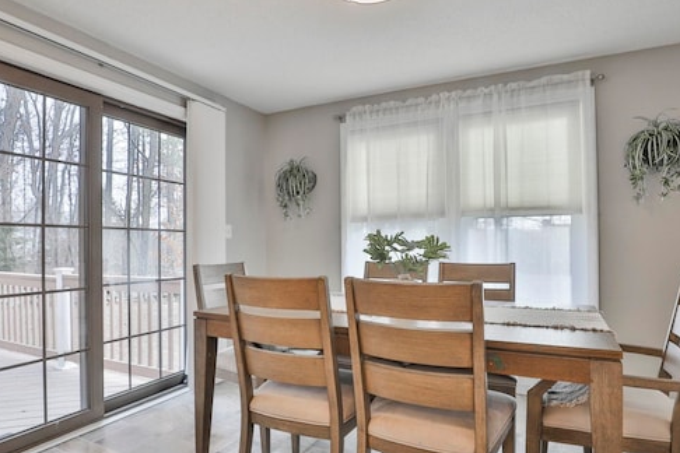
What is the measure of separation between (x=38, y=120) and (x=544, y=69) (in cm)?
344

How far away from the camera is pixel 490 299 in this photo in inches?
110

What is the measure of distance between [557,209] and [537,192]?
7.0 inches

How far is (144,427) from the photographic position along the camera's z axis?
2544 mm

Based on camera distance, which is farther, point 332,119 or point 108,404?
point 332,119

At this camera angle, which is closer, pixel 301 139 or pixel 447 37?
pixel 447 37

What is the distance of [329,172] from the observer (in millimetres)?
4102

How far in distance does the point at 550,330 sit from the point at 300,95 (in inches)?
115

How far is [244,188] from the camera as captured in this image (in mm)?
4083

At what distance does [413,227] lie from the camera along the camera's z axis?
3.67 m

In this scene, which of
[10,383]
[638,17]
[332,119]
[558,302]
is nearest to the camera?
[10,383]

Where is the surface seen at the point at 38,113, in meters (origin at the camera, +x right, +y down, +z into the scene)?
(-1.73, -0.64, 2.38)

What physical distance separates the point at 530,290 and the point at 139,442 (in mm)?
2823

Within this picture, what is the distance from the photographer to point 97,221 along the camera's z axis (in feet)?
8.65

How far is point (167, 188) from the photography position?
3.29 m

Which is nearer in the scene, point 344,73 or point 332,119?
point 344,73

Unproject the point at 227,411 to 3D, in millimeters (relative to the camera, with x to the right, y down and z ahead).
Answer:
(-767, 1258, 2821)

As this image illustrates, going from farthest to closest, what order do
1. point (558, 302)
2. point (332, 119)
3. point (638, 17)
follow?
point (332, 119), point (558, 302), point (638, 17)

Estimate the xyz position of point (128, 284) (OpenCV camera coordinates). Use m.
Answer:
(-1.50, 0.41, 2.93)

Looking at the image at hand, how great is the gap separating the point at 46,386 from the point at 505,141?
11.5 feet

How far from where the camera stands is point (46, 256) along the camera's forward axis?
93.5 inches

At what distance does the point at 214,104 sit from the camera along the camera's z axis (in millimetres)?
3558

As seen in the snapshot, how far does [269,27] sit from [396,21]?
754 millimetres
